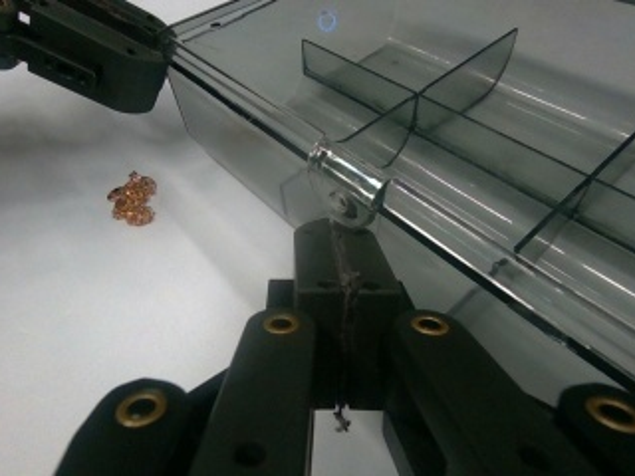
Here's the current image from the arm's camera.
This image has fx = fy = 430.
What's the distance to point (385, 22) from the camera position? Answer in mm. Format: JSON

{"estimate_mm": 207}

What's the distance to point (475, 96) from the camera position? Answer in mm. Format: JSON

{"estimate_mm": 182}

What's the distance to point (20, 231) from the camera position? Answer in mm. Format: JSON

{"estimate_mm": 167}

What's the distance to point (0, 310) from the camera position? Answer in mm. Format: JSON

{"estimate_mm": 144}

